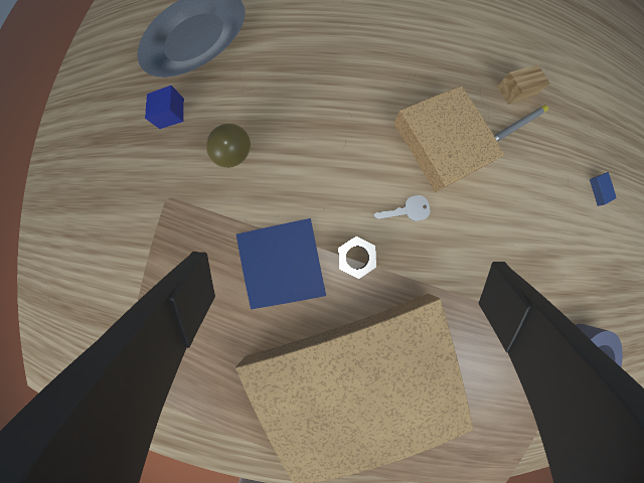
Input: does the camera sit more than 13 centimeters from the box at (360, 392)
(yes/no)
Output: Yes
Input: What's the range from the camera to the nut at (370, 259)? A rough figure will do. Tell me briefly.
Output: About 26 centimeters from the camera.
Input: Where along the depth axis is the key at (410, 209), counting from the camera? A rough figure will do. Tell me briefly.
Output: Looks like 27 centimeters.
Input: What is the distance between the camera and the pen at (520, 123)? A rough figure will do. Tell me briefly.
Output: I'd say 27 centimeters.
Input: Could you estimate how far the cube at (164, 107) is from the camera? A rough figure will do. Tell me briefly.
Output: 26 centimeters or so.
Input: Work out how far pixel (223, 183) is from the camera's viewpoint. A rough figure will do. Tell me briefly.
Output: Estimated at 29 centimeters.
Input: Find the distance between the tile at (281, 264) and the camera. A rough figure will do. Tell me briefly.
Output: Depth: 28 centimeters.
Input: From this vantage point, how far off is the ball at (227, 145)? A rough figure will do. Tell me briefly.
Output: I'd estimate 25 centimeters.
